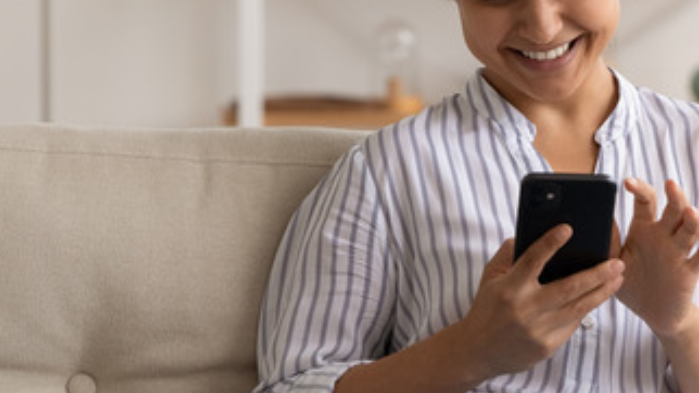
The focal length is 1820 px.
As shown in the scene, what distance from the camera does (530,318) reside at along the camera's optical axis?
1421mm

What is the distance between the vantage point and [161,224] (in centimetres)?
166

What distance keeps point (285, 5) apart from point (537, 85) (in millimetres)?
3166

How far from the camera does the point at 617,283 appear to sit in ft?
4.69

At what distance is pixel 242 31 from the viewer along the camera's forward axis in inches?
167

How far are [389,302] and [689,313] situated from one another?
282mm

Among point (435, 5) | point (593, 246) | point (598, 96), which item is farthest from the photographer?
point (435, 5)

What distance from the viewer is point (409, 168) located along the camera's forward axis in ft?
5.29

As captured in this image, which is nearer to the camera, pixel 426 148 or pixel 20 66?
pixel 426 148

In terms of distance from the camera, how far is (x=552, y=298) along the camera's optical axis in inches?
55.9

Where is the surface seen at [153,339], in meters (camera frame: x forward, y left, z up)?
(1.64, 0.18, -0.13)

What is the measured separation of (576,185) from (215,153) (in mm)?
432

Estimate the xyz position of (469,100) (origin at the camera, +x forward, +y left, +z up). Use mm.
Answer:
(1674, -111, 88)

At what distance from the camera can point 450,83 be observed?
476 centimetres

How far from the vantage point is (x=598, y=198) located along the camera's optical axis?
4.60 ft

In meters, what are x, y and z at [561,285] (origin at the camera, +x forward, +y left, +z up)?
(1.42, -0.17, -0.07)

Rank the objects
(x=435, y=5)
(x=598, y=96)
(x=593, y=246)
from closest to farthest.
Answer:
(x=593, y=246)
(x=598, y=96)
(x=435, y=5)

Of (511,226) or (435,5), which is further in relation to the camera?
(435,5)

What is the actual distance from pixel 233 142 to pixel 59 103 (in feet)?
10.3

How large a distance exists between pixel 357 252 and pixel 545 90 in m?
0.23

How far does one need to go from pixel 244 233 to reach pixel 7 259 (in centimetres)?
21

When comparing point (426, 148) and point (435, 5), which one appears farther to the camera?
point (435, 5)

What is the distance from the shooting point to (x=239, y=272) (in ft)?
5.43
